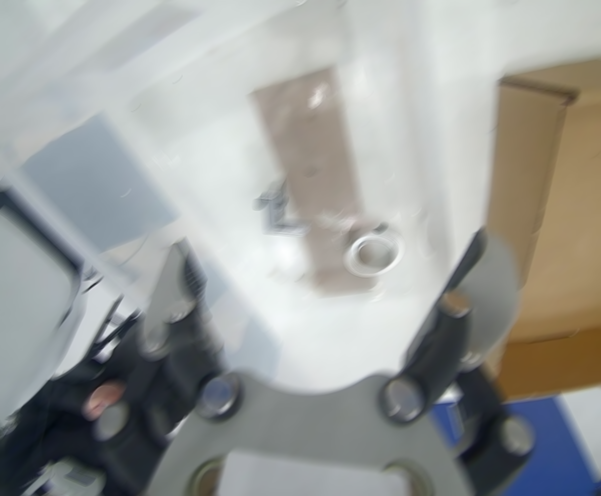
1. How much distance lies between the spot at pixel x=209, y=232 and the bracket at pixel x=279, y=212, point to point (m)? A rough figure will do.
0.09
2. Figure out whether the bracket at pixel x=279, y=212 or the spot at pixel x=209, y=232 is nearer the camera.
bracket at pixel x=279, y=212
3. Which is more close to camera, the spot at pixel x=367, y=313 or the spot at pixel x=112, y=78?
spot at pixel x=112, y=78
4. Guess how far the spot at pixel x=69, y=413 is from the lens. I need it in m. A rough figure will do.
0.78
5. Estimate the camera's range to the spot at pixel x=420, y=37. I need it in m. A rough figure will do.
0.13
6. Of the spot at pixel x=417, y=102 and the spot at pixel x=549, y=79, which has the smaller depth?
spot at pixel x=549, y=79
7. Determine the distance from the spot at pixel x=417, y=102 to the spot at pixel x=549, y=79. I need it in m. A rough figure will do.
0.07
